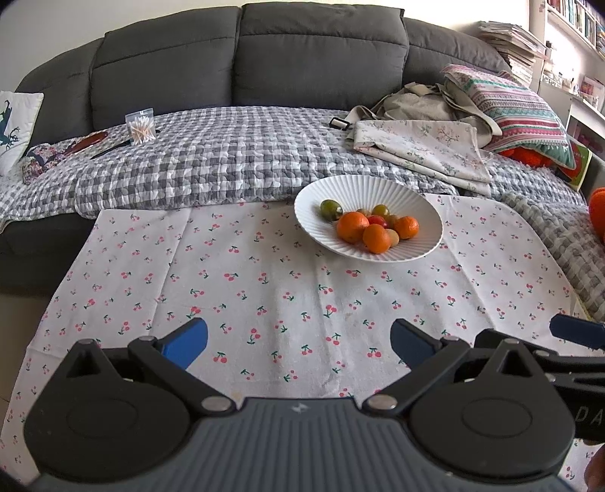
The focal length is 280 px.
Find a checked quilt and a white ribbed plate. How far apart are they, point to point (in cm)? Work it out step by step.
Checked quilt: pixel (226, 159), depth: about 46.6 cm
White ribbed plate: pixel (369, 189), depth: about 45.5 cm
Gap across the image: about 25.3 cm
Depth gap = 46.6 - 45.5 = 1.1 cm
Straight-line distance = sqrt(gap across the image^2 + depth gap^2) = sqrt(25.3^2 + 1.1^2) = 25.3 cm
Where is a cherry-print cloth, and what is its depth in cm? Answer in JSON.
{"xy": [264, 287], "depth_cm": 32.9}
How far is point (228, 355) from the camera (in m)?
0.263
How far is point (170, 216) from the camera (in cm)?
43.5
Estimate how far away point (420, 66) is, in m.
0.775
